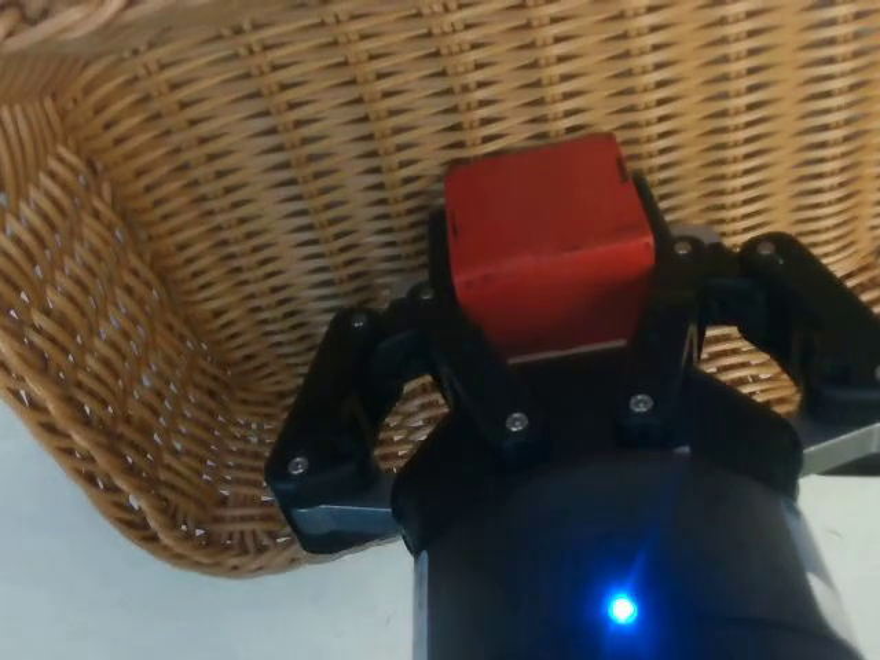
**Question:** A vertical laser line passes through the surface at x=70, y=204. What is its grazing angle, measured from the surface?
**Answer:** 17 deg

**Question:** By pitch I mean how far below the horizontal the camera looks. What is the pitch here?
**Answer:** 48 deg

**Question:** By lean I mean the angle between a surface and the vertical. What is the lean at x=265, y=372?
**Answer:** 86 deg

